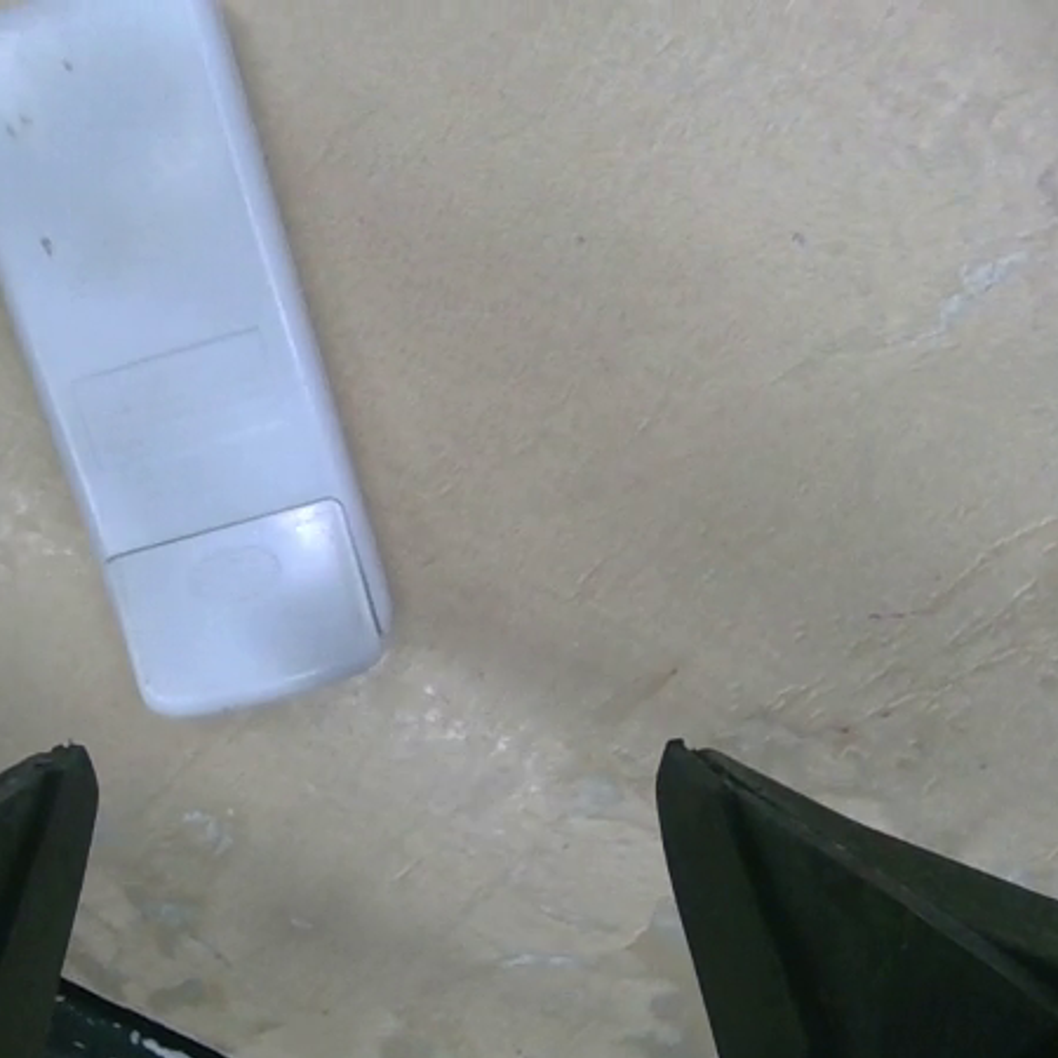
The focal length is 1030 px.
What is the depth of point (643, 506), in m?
0.212
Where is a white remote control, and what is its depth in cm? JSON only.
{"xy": [97, 123], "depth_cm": 18.1}
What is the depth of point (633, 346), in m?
0.204
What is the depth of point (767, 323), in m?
0.202
